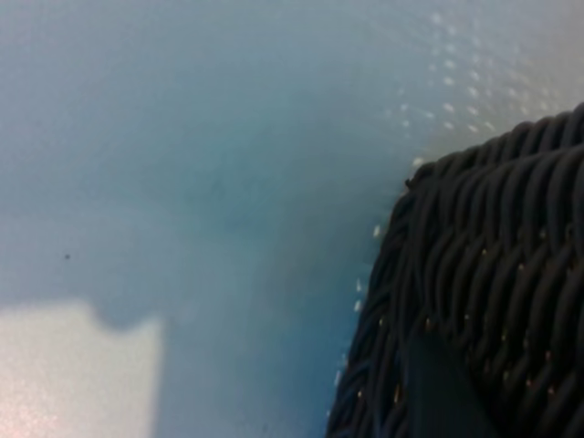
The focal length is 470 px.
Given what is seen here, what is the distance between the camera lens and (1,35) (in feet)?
0.352

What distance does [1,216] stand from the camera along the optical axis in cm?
11.1

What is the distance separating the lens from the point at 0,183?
110 millimetres

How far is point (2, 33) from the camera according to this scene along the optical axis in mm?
107
